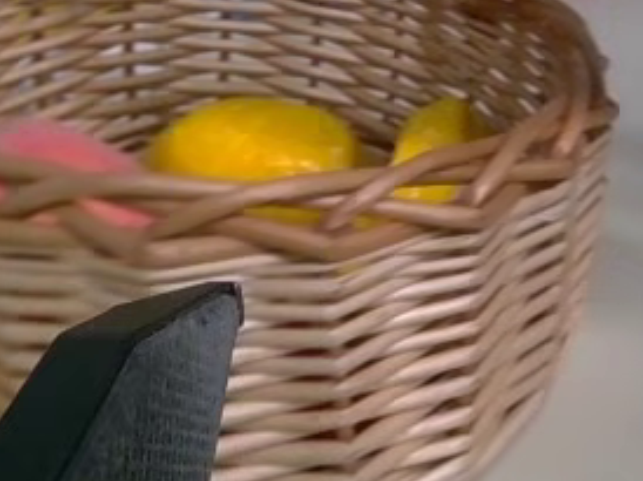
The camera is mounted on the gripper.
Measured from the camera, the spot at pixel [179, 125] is 11.8 inches away.
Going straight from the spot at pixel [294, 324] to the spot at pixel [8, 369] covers 2.3 inches.
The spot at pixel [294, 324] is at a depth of 7.4 inches.
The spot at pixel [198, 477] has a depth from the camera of 3.6 inches.
